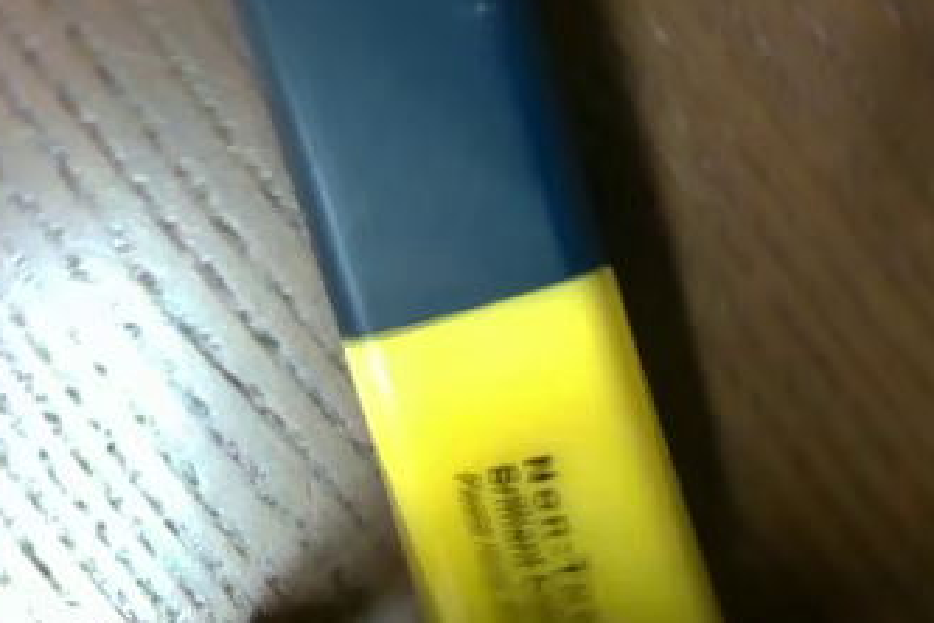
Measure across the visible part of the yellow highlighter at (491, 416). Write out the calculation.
Actual span ≈ 2.4 cm
Edge pixels: (377, 451), (641, 372)
Span in the image = sqrt((641 - 377)^2 + (451 - 372)^2) = 276 px
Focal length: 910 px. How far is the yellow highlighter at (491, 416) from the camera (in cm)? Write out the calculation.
Depth = focal length * actual span / span in the image = 910 * 2.4 / 276 = 7.9 cm
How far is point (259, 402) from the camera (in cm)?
9.4
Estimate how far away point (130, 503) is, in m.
0.096
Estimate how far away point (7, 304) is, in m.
0.093
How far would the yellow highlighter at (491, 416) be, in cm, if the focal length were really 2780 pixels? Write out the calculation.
Depth = focal length * actual span / span in the image = 2780 * 2.4 / 276 = 24.2 cm
